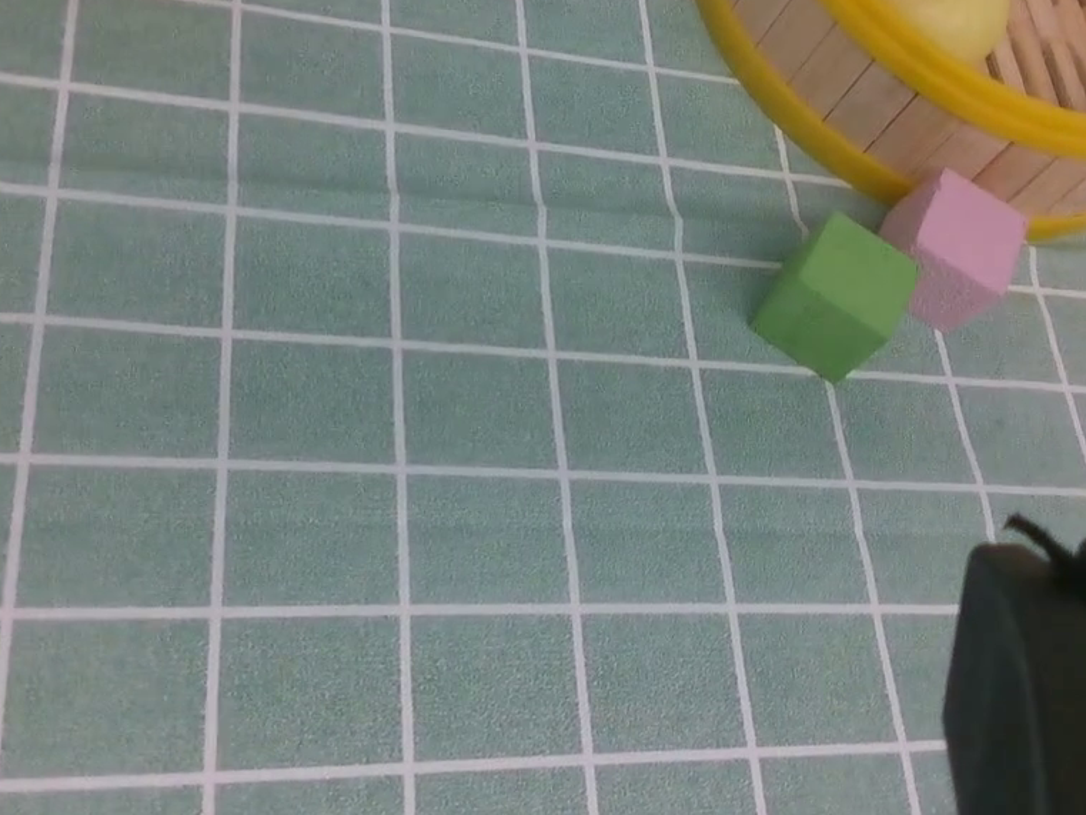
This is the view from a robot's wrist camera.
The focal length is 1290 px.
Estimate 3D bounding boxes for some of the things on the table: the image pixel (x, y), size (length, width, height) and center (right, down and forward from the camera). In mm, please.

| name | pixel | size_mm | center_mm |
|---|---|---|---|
| green cube | [838, 300] | [39, 35, 37] | [93, -34, 425] |

